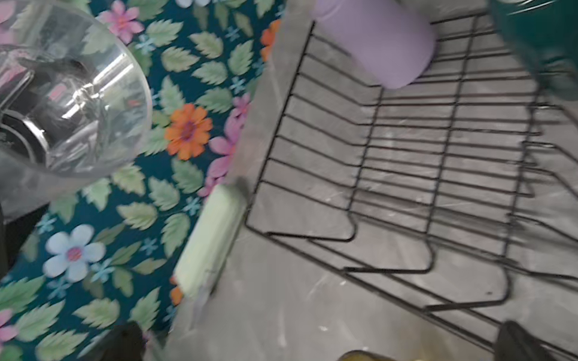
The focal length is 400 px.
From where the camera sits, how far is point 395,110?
0.490 meters

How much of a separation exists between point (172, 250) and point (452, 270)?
59.2 cm

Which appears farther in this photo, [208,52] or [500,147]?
[208,52]

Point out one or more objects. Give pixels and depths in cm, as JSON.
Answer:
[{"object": "lilac tumbler", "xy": [375, 30], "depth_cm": 39.8}]

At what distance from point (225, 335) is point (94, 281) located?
29.0 cm

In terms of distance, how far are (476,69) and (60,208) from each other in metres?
0.679

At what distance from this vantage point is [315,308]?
509 mm

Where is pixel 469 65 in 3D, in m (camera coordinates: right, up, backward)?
(0.202, 0.120, -0.424)

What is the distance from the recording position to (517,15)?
24.7cm

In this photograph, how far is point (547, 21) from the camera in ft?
0.790

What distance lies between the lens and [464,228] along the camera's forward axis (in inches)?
15.15

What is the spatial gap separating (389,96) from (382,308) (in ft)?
0.776

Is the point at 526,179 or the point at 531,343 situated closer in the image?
the point at 531,343

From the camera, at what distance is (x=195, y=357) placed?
0.678 metres

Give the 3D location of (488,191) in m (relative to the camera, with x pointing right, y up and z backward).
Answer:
(0.189, -0.008, -0.375)

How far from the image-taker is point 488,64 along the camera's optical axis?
1.335 feet

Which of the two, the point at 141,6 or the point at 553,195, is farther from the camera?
the point at 141,6

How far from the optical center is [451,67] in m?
0.443
